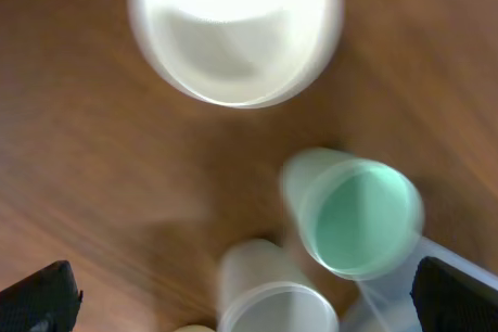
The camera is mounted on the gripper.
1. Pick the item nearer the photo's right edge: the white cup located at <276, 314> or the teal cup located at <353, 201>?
the teal cup
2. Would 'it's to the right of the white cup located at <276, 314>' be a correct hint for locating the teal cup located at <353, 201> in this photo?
yes
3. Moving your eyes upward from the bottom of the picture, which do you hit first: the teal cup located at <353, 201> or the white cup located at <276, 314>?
the white cup
